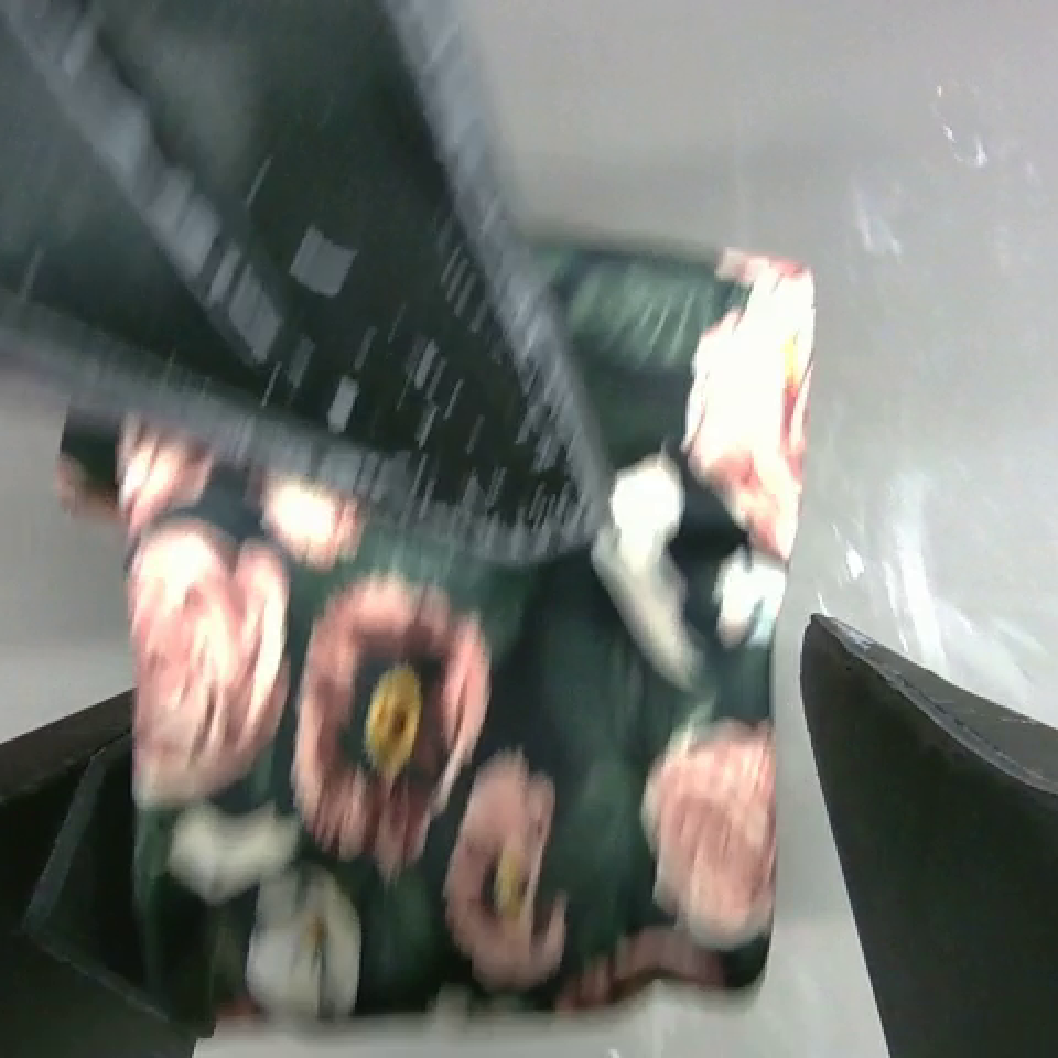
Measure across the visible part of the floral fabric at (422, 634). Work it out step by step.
Physical span ~ 5.9 cm
Endpoints: (132, 646), (771, 620)
Span in pixels = sqrt((771 - 132)**2 + (646 - 620)**2) = 640 px
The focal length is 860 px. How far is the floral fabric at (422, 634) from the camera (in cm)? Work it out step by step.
Depth = focal length * physical span / span in pixels = 860 * 5.9 / 640 = 7.9 cm
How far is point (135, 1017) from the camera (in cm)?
9.0
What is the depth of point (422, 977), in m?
0.080
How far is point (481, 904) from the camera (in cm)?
8.0
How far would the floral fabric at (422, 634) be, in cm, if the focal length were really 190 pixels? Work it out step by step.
Depth = focal length * physical span / span in pixels = 190 * 5.9 / 640 = 1.8 cm
